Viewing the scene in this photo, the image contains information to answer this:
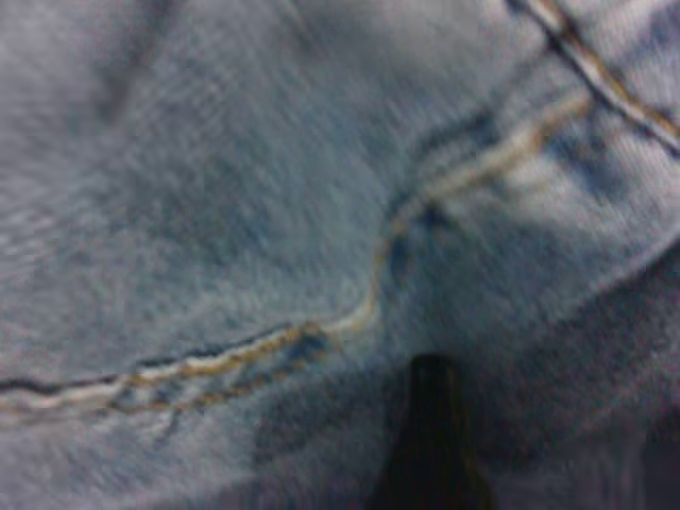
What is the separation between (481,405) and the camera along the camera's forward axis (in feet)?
0.412

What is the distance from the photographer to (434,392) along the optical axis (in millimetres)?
110

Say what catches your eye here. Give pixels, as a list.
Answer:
- denim (235, 213)
